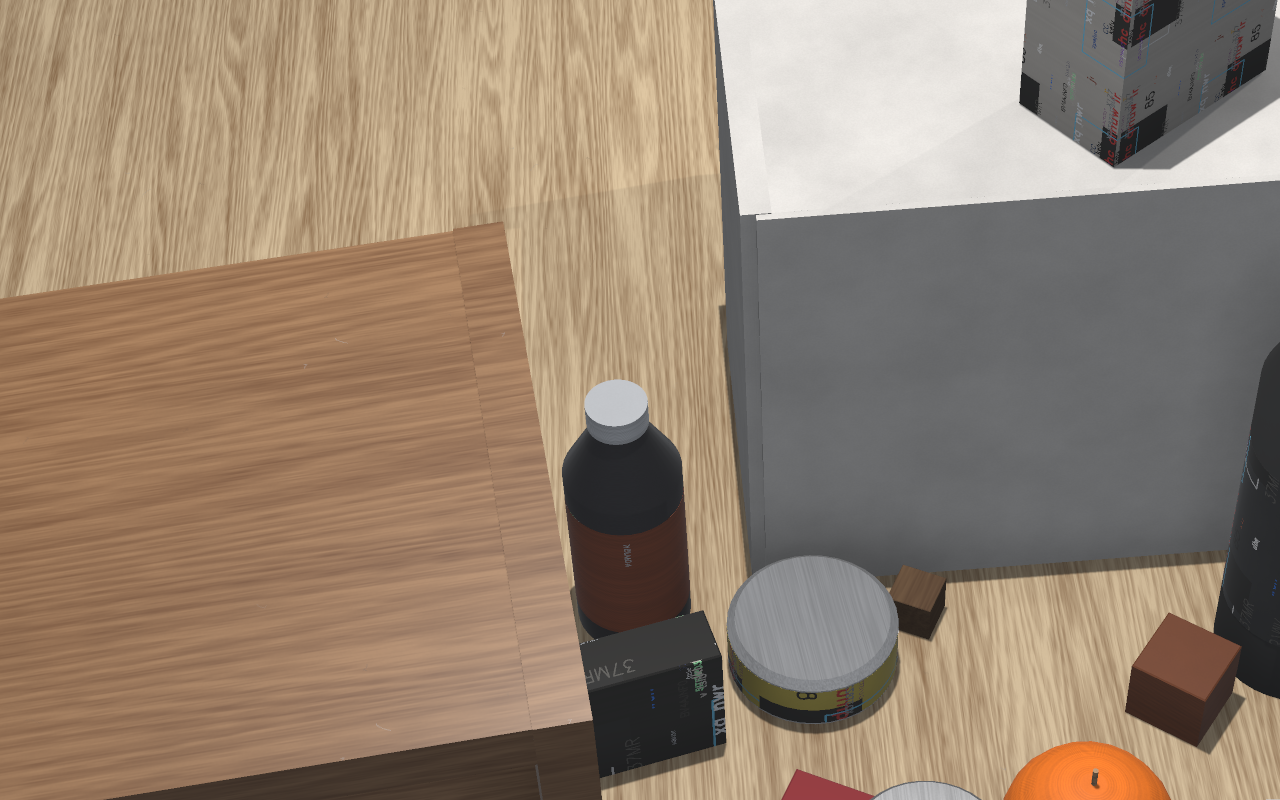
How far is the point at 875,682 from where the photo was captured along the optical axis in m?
1.216

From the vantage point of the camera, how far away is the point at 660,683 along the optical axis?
117.0 centimetres

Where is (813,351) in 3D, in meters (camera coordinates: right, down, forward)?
(0.081, -0.023, 1.161)

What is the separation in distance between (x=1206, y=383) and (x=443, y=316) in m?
0.486

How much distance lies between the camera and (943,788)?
1.061 m

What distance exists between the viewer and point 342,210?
59.05 inches

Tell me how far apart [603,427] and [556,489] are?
0.603 feet

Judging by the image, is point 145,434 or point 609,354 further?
point 609,354

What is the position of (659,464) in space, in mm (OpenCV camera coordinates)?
(9, 31, 1185)

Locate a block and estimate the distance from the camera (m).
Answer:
(1182, 679), 1.185 m

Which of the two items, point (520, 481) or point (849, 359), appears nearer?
point (520, 481)

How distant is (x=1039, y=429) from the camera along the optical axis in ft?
3.969

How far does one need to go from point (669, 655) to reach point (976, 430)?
187 mm

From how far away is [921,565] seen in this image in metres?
1.282

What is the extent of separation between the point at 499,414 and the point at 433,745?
0.130 meters

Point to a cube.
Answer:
[918, 600]

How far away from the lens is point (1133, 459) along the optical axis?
1.230m

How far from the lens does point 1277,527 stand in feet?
3.738

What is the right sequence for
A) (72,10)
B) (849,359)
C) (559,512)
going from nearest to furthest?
(849,359)
(559,512)
(72,10)
